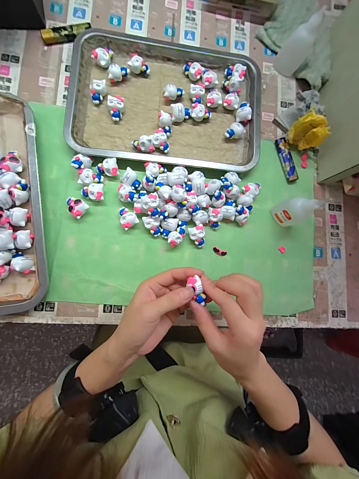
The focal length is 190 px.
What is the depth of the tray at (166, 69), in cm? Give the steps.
Opposite edges: (67, 90), (261, 113)
Actual span ~ 32.7 cm
Apparent span = sqrt((261 - 67)**2 + (113 - 90)**2) = 195 px
Distance = focal length * actual span / apparent span = 190 * 32.7 / 195 = 31.9 cm
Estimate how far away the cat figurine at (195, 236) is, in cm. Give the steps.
Opposite edges: (199, 224), (199, 248)
Actual span ~ 3.8 cm
Apparent span = 248 - 224 = 24 px
Distance = focal length * actual span / apparent span = 190 * 3.8 / 24 = 30.1 cm
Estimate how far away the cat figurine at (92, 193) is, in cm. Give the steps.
Opposite edges: (81, 192), (103, 192)
Actual span ~ 3.4 cm
Apparent span = 103 - 81 = 22 px
Distance = focal length * actual span / apparent span = 190 * 3.4 / 22 = 29.4 cm
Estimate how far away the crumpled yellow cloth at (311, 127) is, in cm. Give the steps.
Opposite edges: (294, 146), (324, 116)
Actual span ~ 7.1 cm
Apparent span = sqrt((324 - 294)**2 + (146 - 116)**2) = 42 px
Distance = focal length * actual span / apparent span = 190 * 7.1 / 42 = 32.1 cm
